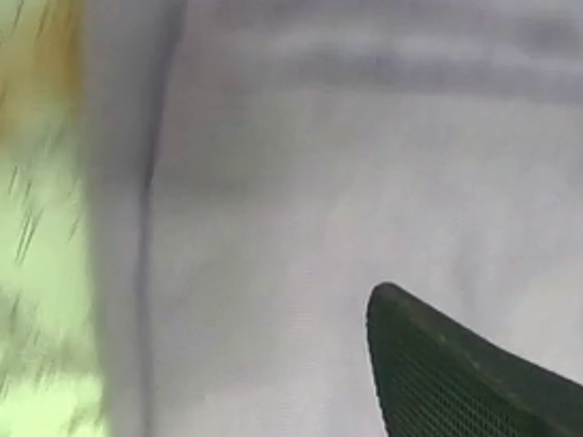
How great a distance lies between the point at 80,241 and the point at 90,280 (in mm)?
11

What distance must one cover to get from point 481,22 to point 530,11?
0.037 feet

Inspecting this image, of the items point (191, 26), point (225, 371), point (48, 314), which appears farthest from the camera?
point (225, 371)

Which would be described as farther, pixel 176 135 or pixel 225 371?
pixel 225 371

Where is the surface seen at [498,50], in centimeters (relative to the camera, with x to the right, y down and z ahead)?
(4.5, -3.7, 19.0)

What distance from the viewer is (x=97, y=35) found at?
6.40 inches

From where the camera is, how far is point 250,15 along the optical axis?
0.559ft

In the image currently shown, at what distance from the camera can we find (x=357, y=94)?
18.6 centimetres

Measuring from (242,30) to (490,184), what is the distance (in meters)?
0.073

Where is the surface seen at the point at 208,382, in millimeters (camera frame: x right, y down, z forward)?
(-21, 42, 213)

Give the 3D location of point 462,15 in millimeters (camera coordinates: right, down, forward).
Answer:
(36, -43, 184)

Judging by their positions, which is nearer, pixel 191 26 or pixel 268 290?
pixel 191 26

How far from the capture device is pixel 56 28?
16.0 cm

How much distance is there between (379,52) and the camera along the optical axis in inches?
7.18

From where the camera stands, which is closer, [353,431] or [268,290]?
[268,290]

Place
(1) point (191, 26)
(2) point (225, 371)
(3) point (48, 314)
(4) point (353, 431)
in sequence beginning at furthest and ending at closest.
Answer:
(4) point (353, 431), (2) point (225, 371), (3) point (48, 314), (1) point (191, 26)

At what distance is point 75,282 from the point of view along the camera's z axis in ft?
0.617

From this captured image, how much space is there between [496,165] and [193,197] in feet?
0.238

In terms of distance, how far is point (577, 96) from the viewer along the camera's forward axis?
202 mm

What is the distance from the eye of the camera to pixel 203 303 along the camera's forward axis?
201 millimetres

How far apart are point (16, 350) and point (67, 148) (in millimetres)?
54

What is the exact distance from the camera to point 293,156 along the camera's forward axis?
0.618 ft

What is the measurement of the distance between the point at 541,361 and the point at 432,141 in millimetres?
80
